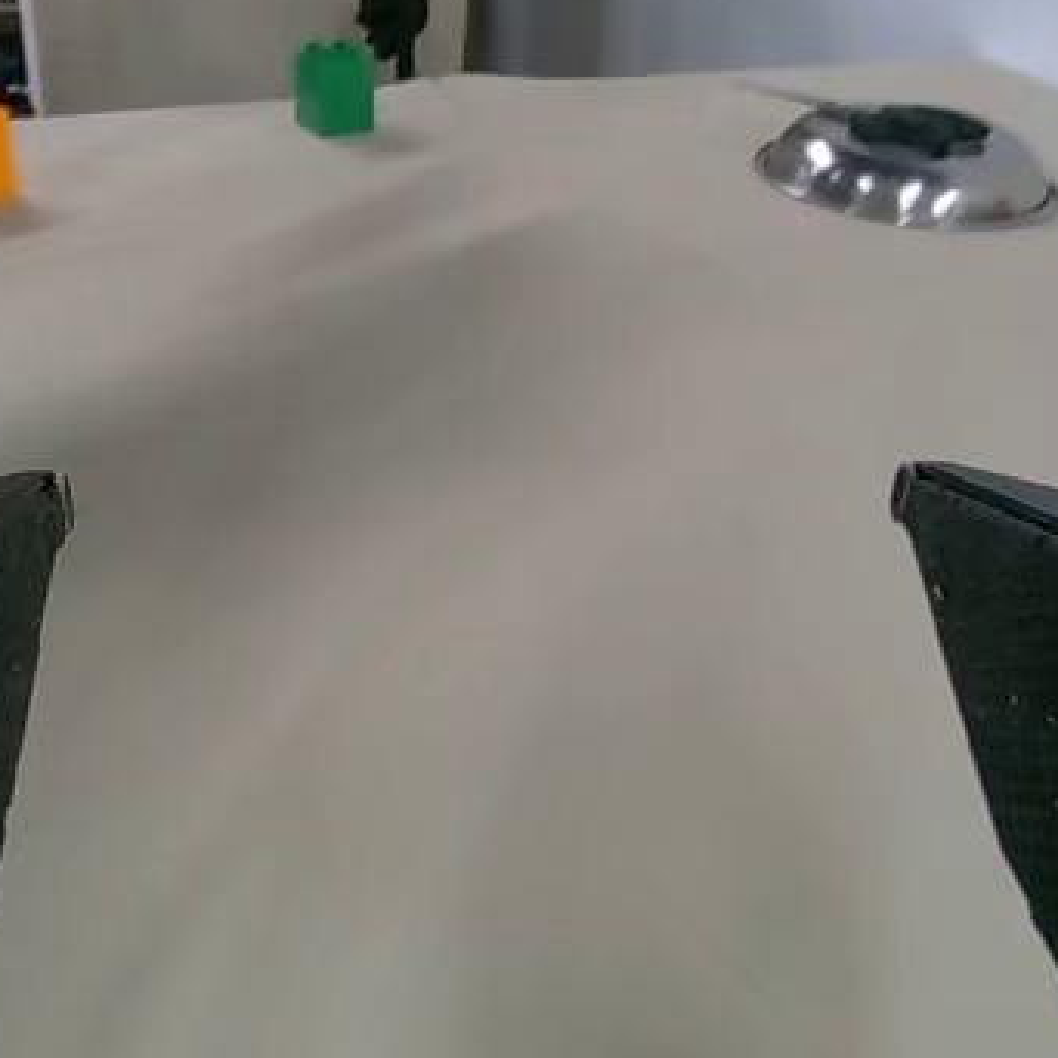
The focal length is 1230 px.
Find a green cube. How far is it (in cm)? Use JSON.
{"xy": [335, 69], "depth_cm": 61.7}
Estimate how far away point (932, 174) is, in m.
0.563
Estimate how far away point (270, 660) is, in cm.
27.5
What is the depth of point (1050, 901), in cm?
8.0
